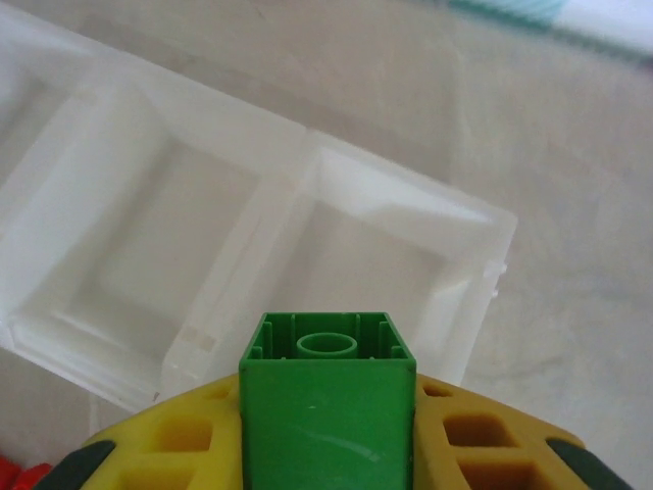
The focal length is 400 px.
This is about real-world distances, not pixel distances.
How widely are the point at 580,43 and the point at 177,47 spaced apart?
33.9 centimetres

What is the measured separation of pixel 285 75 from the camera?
0.32 meters

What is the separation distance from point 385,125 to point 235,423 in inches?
10.89

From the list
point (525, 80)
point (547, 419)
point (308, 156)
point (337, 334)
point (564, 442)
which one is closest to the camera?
point (564, 442)

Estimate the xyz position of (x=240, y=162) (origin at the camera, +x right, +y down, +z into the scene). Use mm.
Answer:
(-59, -60, 289)

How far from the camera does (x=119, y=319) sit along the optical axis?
0.27 meters

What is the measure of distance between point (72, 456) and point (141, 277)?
232mm

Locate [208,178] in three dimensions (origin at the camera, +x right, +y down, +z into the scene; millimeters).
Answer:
(-82, -50, 291)

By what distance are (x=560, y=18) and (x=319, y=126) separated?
0.23 m

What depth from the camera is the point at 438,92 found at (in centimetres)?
31.7

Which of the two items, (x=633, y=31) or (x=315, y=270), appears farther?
(x=633, y=31)

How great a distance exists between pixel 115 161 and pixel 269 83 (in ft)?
0.44

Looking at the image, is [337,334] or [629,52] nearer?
[337,334]

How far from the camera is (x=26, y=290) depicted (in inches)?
8.78

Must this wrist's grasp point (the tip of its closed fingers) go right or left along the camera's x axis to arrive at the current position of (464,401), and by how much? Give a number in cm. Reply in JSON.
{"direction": "right", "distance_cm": 2.5}

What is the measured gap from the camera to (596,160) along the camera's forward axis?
303 mm

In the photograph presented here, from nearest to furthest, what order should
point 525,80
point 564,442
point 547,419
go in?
point 564,442 < point 547,419 < point 525,80

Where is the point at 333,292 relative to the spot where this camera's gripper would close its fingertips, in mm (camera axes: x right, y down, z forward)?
(6, -4, 178)

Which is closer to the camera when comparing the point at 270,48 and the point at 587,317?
the point at 587,317

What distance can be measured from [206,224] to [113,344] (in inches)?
3.90

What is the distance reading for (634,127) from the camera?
311 mm

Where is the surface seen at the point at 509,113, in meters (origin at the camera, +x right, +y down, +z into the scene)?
(0.147, -0.104, 0.312)

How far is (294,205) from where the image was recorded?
0.21 m

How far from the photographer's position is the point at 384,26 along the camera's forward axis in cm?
33.4

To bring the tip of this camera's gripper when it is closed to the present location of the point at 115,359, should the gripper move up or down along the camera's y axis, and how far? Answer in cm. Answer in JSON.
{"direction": "down", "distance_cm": 3.1}

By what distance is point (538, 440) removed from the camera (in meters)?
0.06

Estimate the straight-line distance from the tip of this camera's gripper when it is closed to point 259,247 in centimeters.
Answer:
11.6
